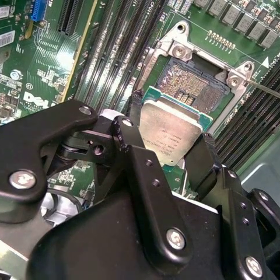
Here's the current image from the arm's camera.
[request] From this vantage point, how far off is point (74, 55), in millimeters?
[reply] Approximately 165 millimeters.
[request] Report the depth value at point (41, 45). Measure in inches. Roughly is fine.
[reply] Point (41, 45) sits about 6 inches away.
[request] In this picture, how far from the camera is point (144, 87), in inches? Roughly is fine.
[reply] Estimated at 7 inches.
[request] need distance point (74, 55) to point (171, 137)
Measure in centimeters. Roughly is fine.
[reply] It comes to 9 centimeters.
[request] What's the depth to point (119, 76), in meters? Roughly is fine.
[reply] Estimated at 0.17 meters.
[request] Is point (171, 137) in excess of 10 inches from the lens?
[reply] no
